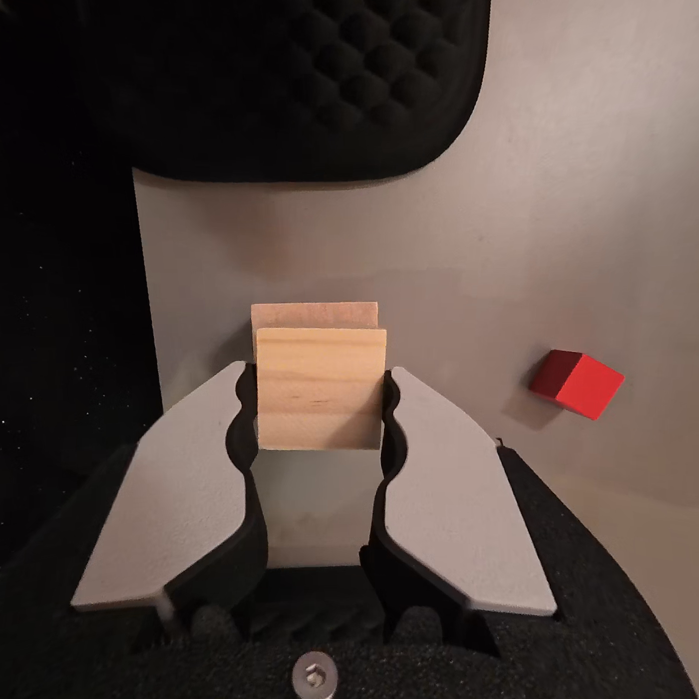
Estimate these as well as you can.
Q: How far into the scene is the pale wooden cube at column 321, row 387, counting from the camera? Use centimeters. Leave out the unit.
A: 12.2
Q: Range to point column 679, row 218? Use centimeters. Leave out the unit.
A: 22.7
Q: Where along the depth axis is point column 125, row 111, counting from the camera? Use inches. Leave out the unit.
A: 7.1
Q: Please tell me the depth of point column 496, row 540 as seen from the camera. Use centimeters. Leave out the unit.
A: 6.9
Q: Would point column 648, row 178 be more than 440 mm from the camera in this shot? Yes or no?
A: no
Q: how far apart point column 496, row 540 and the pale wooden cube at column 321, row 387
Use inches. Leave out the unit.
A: 2.6
